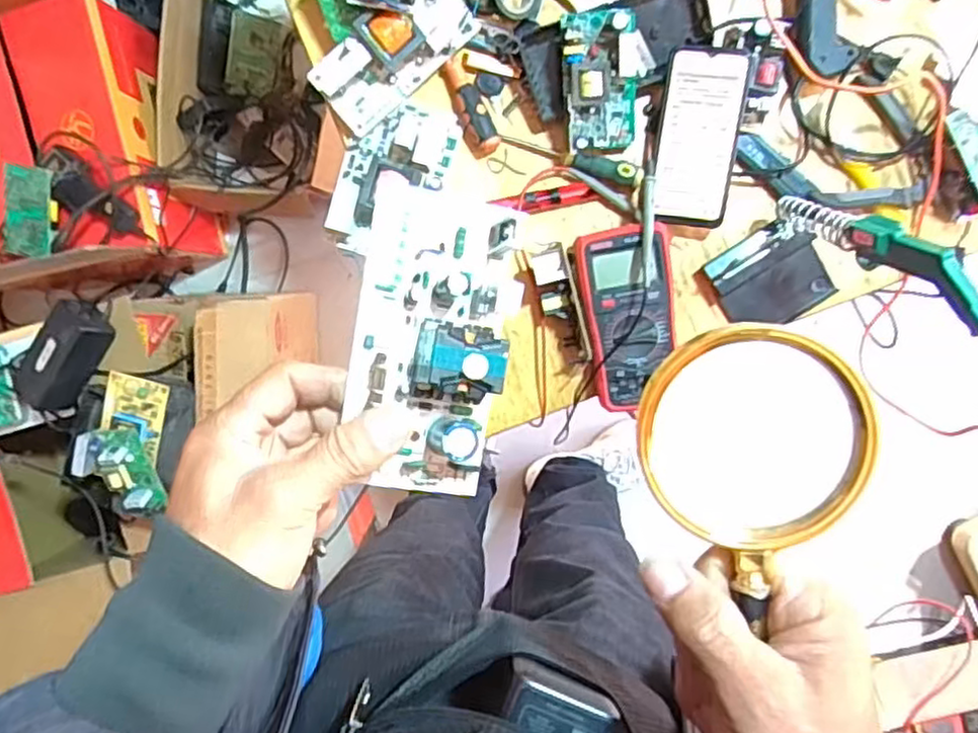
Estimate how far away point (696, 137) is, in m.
0.688
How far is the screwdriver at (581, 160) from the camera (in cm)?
71.9
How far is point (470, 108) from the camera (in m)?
0.703
